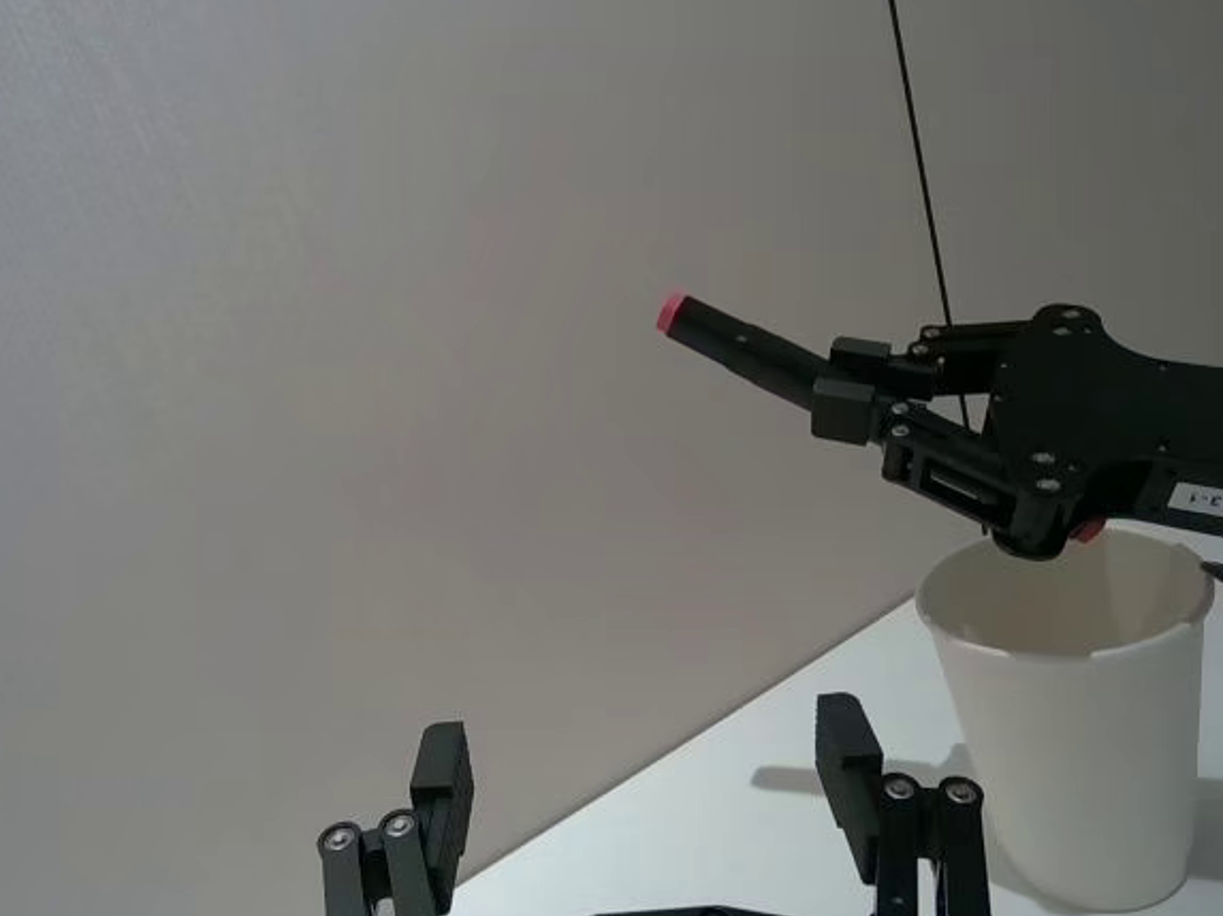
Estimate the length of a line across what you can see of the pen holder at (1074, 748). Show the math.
Physical size ≈ 7.2 cm
Edge pixels: (955, 709), (1198, 730)
Apparent size = √((1198 - 955)² + (730 - 709)²) = 244 px
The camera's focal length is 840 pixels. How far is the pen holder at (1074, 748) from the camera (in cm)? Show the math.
Distance = focal length · physical size / apparent size = 840 · 7.2 / 244 = 24.8 cm
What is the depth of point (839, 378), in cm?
24.2
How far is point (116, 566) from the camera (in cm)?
30.5
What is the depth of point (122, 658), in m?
0.31
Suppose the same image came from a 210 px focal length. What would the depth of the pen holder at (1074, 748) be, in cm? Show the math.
Distance = focal length · physical size / apparent size = 210 · 7.2 / 244 = 6.2 cm
